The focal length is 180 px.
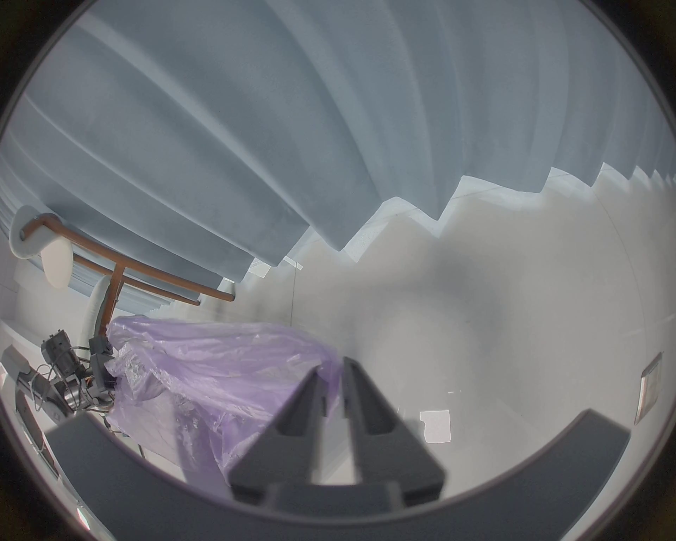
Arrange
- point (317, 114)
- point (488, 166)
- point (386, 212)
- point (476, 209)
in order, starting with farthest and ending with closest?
point (386, 212) → point (476, 209) → point (488, 166) → point (317, 114)

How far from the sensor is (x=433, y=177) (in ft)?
0.767

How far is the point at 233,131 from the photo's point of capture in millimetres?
160

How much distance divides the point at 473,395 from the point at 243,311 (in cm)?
62.0

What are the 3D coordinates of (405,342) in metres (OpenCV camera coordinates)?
(0.119, 0.122, 0.295)

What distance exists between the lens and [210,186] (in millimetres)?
277

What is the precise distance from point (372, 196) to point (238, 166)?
0.897 feet

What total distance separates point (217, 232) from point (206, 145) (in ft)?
0.577

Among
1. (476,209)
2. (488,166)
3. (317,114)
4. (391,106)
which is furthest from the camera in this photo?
(476,209)

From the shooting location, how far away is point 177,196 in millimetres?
250

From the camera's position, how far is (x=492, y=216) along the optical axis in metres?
0.286

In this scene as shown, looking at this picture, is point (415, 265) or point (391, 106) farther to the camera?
point (415, 265)

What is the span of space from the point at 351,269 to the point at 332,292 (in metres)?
0.065

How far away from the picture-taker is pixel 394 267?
355 millimetres

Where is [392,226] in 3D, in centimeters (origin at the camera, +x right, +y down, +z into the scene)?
(12.2, -10.1, 38.8)

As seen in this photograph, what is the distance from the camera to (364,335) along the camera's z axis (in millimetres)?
335

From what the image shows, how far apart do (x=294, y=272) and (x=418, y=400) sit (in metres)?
0.405

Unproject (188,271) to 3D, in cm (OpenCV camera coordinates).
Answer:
(-52.2, -0.4, 52.7)

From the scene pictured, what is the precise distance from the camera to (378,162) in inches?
11.56

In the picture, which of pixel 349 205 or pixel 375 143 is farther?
pixel 349 205

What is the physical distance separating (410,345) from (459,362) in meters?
0.088

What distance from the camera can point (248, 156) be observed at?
7.50 inches

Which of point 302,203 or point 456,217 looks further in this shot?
point 456,217
